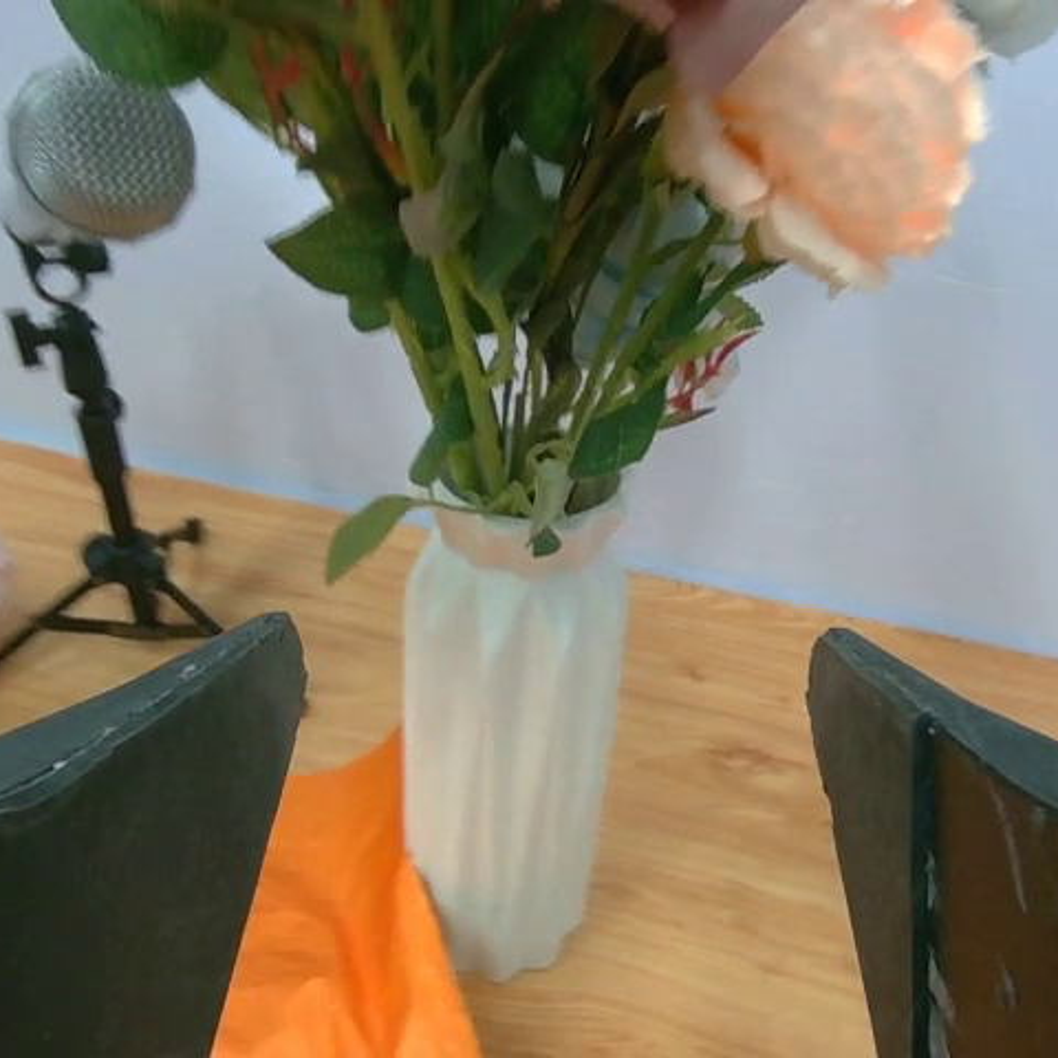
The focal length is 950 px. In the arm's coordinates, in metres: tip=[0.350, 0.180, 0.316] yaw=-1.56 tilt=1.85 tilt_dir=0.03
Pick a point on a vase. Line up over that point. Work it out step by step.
Vase: pixel (514, 739)
Spot straight below the gripper: below the picture
Gap right in the picture ≈ -0.014 m
Gap up in the picture ≈ 0.111 m
Picture right, in the arm's axes = (cos(yaw), sin(yaw)) = (cos(-1.56), sin(-1.56)) = (0.011, -1.000)
Picture up, in the arm's axes = (-sin(yaw), cos(yaw)) = (1.000, 0.011)
Move = gap right × picture right + gap up × picture up = -0.014 × (0.011, -1.000) + 0.111 × (1.000, 0.011) = (0.111, 0.015) m
New position = tip + move = (0.350, 0.180) + (0.111, 0.015) = (0.461, 0.195) m
Length of the move = √(0.111² + 0.015²) = 0.112 m
Already lined up (within 0.02 m)? 0.112 ≥ 0.02, so no
